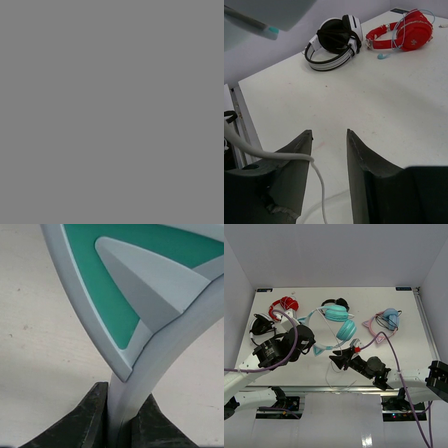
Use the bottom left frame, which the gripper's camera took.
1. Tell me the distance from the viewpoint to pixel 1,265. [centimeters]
40.5
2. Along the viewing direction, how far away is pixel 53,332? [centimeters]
42.1
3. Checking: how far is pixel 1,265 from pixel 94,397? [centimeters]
32.4
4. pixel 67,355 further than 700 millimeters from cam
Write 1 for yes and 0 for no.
0
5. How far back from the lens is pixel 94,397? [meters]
0.124
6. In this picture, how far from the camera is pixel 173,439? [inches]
3.2
